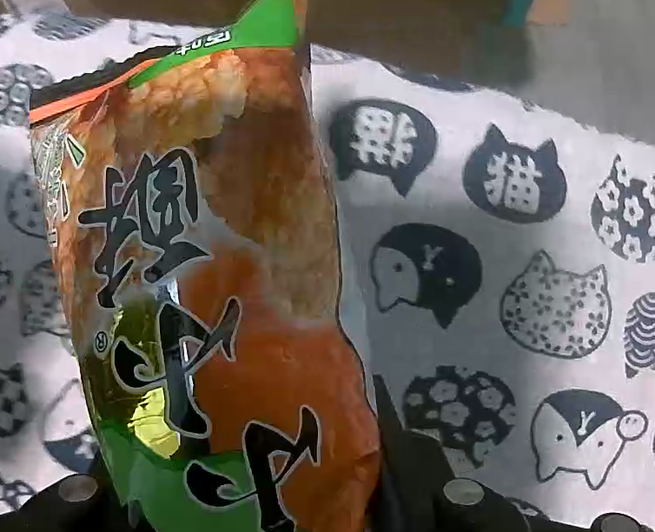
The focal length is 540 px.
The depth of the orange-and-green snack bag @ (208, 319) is 2.9 in.
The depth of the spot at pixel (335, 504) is 3.0 in.
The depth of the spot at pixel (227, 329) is 2.9 in.
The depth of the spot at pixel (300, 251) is 3.1 in.
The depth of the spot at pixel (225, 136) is 3.0 in.
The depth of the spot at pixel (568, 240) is 7.1 in.
